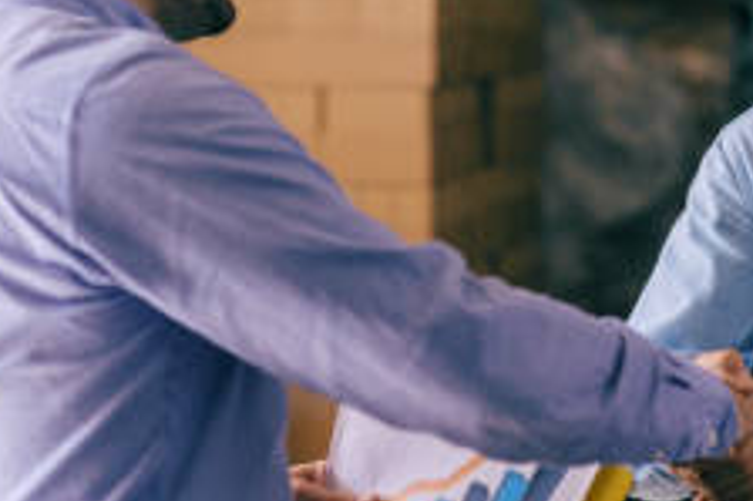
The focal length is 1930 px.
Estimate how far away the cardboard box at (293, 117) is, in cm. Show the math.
Opposite edges: (256, 92), (321, 92)
Physical span ≈ 20.0 cm
Span in pixels = 321 - 256 = 65 px
Distance = focal length × physical span / span in pixels = 1930 × 20.0 / 65 = 593.8 cm
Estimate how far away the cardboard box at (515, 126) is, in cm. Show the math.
Opposite edges: (515, 77), (518, 166)
Physical span ≈ 32.7 cm
Span in pixels = √((518 - 515)² + (166 - 77)²) = 89 px
Distance = focal length × physical span / span in pixels = 1930 × 32.7 / 89 = 709.1 cm
